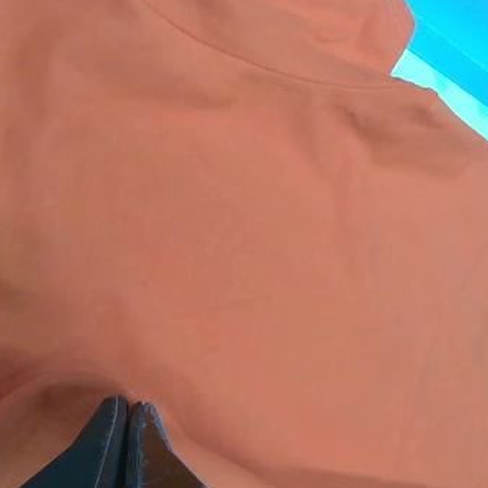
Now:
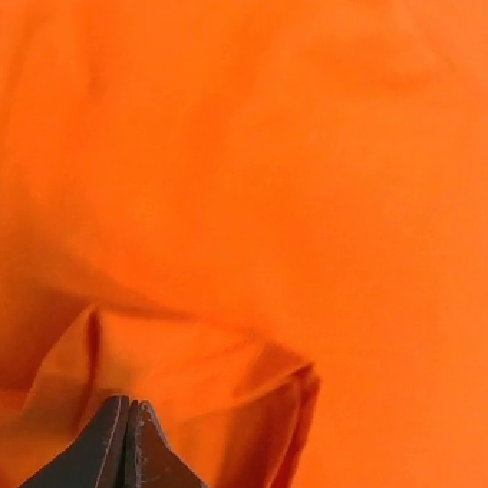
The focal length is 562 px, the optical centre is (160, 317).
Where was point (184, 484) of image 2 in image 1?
on the gripper
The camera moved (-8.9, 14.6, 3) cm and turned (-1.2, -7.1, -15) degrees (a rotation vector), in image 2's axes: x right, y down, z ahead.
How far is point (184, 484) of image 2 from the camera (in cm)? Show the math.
Same point in image 1: it moves with the camera, so can't triangulate
Depth by eye ≈ 8.9 cm
